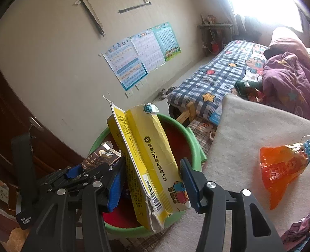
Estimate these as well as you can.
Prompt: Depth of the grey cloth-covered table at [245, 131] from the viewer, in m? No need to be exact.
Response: Depth: 0.20 metres.

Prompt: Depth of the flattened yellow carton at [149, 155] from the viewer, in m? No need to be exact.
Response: Depth: 0.11 metres.

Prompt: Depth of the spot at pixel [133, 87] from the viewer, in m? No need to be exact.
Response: Depth: 1.53 metres.

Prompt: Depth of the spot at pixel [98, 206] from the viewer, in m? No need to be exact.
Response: Depth: 0.06 metres.

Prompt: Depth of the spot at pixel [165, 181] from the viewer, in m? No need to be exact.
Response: Depth: 0.10 metres.

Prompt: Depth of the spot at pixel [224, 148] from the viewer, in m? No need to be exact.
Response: Depth: 0.20 metres.

